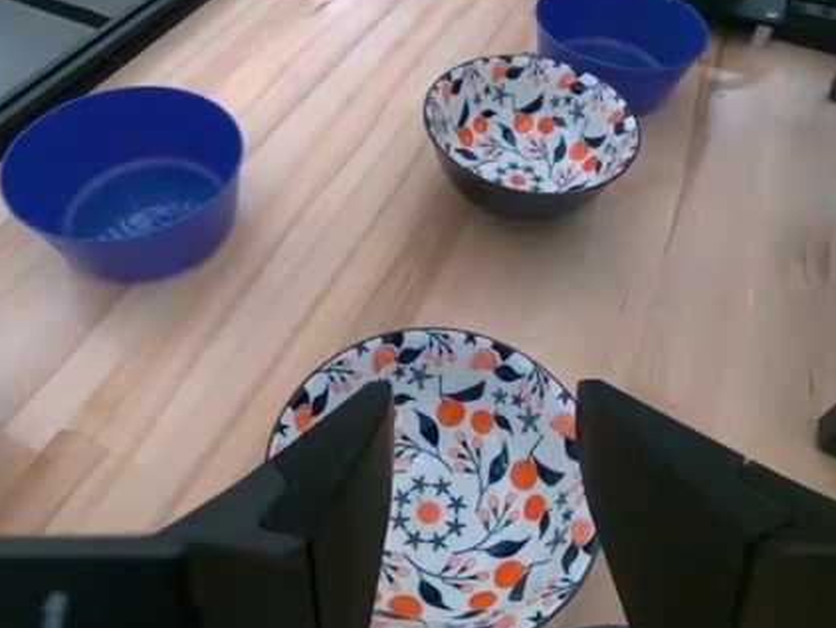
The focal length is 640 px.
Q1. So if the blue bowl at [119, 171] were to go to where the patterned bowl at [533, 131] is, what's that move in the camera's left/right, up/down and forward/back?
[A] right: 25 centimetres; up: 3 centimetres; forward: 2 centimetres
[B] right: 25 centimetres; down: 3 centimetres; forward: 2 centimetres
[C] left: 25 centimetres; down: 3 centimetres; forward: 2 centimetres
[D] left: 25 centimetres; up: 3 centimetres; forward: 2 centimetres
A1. A

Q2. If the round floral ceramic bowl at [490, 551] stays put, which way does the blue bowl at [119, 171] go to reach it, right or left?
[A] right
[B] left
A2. A

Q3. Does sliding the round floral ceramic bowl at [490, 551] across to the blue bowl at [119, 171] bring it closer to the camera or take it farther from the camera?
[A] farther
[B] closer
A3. A

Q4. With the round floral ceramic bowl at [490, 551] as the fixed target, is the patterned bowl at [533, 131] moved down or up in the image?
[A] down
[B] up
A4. A

